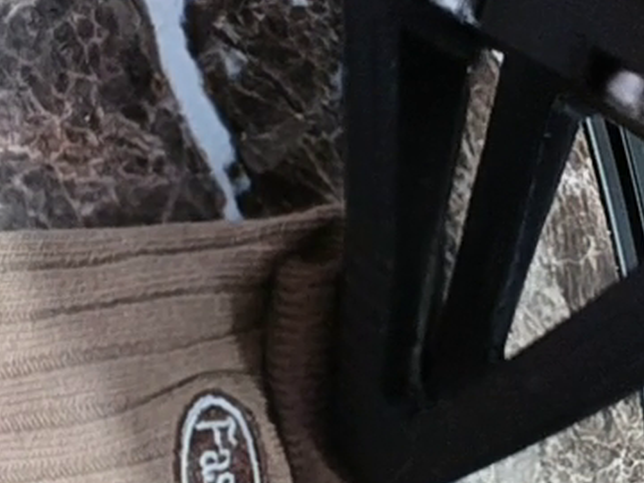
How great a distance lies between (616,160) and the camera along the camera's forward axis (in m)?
0.151

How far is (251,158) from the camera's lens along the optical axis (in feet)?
0.305

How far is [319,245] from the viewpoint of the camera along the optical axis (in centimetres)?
9.3

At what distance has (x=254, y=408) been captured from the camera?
8.8 centimetres

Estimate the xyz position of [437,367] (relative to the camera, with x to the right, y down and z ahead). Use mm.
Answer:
(19, 21, 101)

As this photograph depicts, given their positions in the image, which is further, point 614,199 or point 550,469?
point 614,199

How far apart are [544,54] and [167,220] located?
56 millimetres

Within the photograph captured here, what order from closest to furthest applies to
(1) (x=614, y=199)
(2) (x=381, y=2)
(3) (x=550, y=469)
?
(2) (x=381, y=2) < (3) (x=550, y=469) < (1) (x=614, y=199)

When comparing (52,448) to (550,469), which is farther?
(550,469)

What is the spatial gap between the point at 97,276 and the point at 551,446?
104 millimetres

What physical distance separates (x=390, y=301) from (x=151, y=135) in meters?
0.041

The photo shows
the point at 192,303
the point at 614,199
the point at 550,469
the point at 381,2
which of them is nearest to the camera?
the point at 381,2

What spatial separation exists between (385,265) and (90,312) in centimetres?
3.9

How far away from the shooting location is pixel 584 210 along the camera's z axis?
0.458 feet

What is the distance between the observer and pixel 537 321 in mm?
127

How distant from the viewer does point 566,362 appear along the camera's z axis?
58 mm

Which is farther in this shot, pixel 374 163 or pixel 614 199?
pixel 614 199

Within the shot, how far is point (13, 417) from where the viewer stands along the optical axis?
69 mm

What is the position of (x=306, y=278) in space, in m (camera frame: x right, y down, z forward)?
(-0.002, 0.005, 0.088)

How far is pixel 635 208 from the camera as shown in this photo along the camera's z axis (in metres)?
0.155

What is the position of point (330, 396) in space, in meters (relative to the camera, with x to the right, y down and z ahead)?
(0.001, 0.023, 0.089)

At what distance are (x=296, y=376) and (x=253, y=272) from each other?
16mm

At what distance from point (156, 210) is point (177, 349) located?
20 millimetres
